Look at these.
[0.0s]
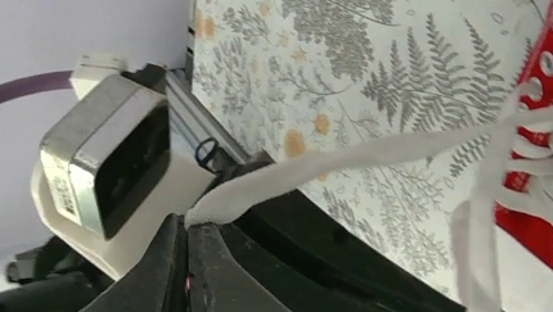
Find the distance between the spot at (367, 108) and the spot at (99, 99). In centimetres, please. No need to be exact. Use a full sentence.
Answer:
Measured point to point, the spot at (367, 108) and the spot at (99, 99) are 30 cm apart.
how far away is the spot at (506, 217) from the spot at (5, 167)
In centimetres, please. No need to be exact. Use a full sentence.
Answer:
In the real scene, the spot at (5, 167) and the spot at (506, 217) are separated by 71 cm, point to point.
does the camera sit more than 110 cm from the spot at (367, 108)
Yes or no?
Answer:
No
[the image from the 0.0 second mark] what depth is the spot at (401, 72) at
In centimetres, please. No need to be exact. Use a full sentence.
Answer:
From the lens, the spot at (401, 72) is about 41 cm away.
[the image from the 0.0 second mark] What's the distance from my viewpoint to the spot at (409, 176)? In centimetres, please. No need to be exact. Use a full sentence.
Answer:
From the lens, the spot at (409, 176) is about 42 cm away.
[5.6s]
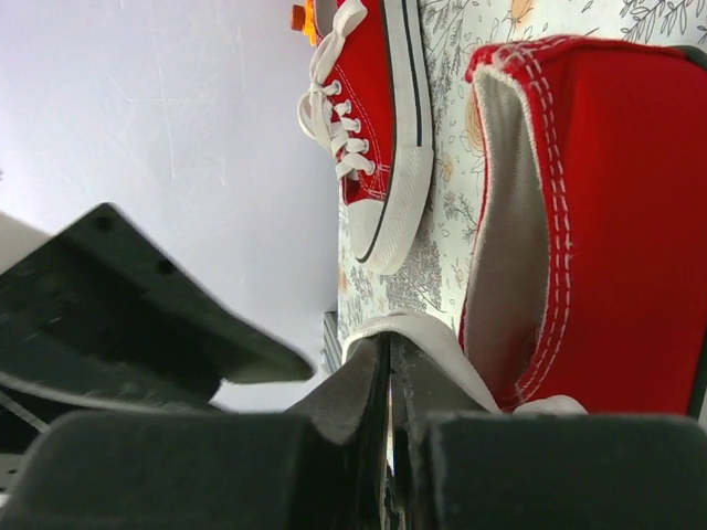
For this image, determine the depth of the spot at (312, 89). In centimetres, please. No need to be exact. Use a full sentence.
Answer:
The estimated depth of the spot at (312, 89) from the camera is 34 cm.
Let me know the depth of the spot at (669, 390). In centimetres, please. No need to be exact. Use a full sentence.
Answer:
The spot at (669, 390) lies at roughly 10 cm from the camera.
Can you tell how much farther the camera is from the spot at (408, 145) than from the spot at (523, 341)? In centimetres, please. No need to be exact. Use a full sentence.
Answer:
How much farther the spot at (408, 145) is than the spot at (523, 341) from the camera: 17 cm.
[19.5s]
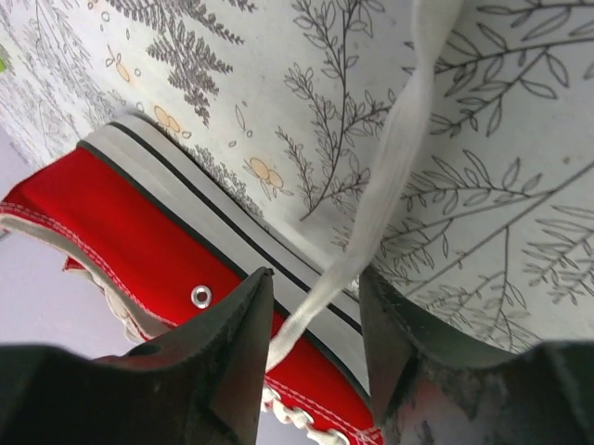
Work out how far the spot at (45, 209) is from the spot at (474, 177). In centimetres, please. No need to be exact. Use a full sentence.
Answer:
The real-world distance between the spot at (45, 209) and the spot at (474, 177) is approximately 18 cm.
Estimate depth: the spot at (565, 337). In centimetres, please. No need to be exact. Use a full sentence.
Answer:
The spot at (565, 337) is at a depth of 10 cm.
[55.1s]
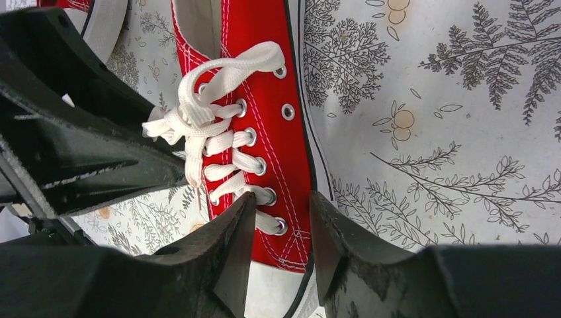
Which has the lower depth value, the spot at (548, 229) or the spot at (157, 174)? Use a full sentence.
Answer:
Between the spot at (548, 229) and the spot at (157, 174), the one closer to the camera is the spot at (548, 229).
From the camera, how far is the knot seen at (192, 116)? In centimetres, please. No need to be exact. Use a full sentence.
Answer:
The knot seen at (192, 116) sits 14 cm from the camera.
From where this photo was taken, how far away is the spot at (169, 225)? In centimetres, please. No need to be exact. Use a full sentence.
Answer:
Measured from the camera, the spot at (169, 225) is 28 cm away.
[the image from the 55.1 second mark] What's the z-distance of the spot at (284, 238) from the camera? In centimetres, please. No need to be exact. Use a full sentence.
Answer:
Along the camera's viewing axis, the spot at (284, 238) is 15 cm out.
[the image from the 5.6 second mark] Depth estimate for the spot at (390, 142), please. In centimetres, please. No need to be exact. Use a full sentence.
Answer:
The spot at (390, 142) is at a depth of 31 cm.
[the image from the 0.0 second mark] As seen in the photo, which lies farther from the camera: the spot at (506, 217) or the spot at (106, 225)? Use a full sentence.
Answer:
Between the spot at (506, 217) and the spot at (106, 225), the object deeper in the scene is the spot at (506, 217).
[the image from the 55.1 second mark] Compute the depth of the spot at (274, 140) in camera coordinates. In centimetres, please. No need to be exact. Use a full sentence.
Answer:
Seen from the camera, the spot at (274, 140) lies at a depth of 15 cm.
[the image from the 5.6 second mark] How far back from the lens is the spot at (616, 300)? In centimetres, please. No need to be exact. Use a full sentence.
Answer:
The distance between the lens and the spot at (616, 300) is 10 cm.
